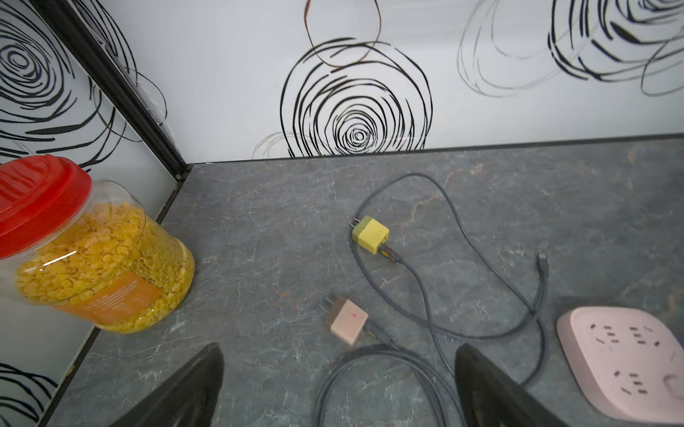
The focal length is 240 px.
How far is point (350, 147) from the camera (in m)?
0.55
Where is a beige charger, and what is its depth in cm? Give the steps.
Position in the image: (346, 324)
Endpoints: (329, 308), (361, 331)
Span in pixels = sqrt((361 - 329)^2 + (331 - 308)^2) = 39 px
Actual span: about 4.6 cm
Depth = focal length * actual span / span in pixels = 240 * 4.6 / 39 = 28.3 cm
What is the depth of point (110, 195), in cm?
28.5
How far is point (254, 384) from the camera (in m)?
0.29
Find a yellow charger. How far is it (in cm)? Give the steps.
Position in the image: (369, 235)
Endpoints: (355, 224), (382, 243)
Span in pixels = sqrt((382 - 355)^2 + (243 - 224)^2) = 33 px
Actual span: about 4.9 cm
Depth = focal length * actual span / span in pixels = 240 * 4.9 / 33 = 35.6 cm
